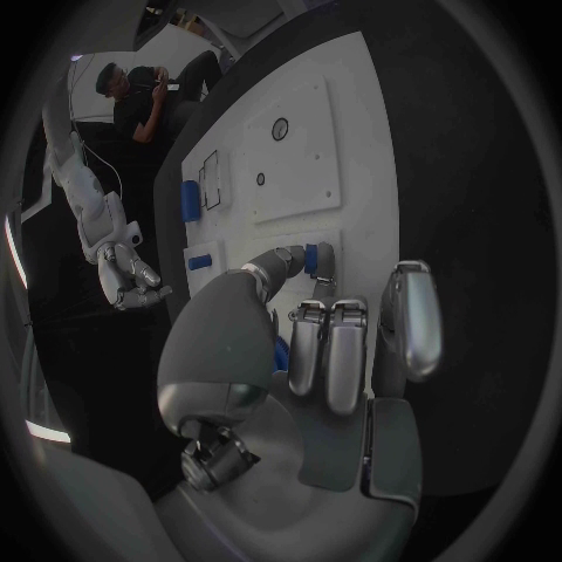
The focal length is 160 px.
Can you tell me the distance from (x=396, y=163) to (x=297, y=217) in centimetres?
9.8

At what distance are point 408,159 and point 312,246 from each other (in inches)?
3.96

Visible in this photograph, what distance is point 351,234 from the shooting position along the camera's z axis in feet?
0.412

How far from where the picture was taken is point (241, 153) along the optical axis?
177 mm

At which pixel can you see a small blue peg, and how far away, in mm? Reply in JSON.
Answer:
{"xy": [312, 259], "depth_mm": 123}

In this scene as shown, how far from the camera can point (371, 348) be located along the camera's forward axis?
132 millimetres

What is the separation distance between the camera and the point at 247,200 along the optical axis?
185mm

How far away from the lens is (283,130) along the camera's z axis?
0.133 meters

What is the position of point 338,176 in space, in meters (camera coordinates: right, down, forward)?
(0.047, -0.071, 0.117)

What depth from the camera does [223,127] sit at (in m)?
0.189

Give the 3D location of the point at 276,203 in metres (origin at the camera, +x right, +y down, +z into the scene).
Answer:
(-0.006, -0.064, 0.154)

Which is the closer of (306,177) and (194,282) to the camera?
(306,177)

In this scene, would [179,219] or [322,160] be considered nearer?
[322,160]

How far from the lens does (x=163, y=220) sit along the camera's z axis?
16.23 inches

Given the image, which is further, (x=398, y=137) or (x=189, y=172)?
(x=189, y=172)

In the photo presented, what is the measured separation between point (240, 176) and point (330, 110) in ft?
0.412

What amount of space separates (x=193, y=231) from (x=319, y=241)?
25.7cm

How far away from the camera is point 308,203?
13.5cm
